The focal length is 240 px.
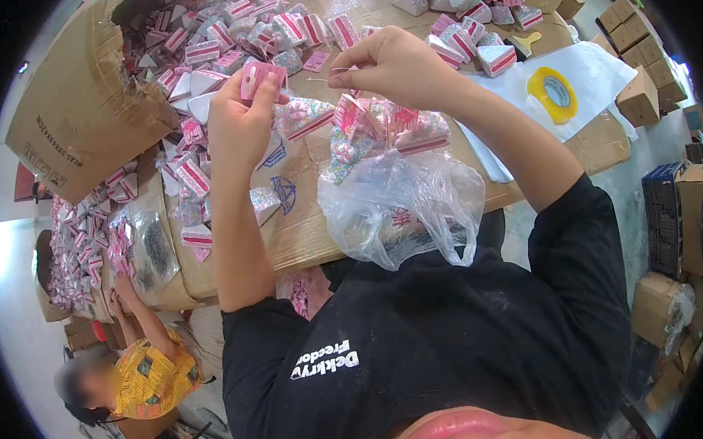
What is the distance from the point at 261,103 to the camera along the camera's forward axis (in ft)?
0.703

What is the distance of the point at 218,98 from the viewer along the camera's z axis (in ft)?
0.658

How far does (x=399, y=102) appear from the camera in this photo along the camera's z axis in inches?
8.00

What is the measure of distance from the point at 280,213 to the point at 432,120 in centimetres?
35.0

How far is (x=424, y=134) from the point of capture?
1.108 feet

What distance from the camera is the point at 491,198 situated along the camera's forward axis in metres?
0.434

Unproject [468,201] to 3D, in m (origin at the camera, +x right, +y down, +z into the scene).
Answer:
(0.206, -0.034, 0.390)

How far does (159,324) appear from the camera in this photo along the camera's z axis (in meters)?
0.569

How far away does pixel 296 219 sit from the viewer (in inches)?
19.45

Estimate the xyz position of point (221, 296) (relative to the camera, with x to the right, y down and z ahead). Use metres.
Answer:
(-0.194, 0.113, 0.310)

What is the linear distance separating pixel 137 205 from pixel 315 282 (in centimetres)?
76.8

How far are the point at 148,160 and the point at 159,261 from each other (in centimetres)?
34.3

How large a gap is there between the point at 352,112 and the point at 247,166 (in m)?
0.150

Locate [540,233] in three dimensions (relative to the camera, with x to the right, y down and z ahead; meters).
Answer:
(0.267, 0.016, 0.264)

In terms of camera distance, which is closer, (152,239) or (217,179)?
(217,179)

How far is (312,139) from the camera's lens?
0.480 metres

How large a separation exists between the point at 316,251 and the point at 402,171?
0.247m

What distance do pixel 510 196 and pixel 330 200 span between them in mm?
376

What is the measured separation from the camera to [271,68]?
0.744 ft
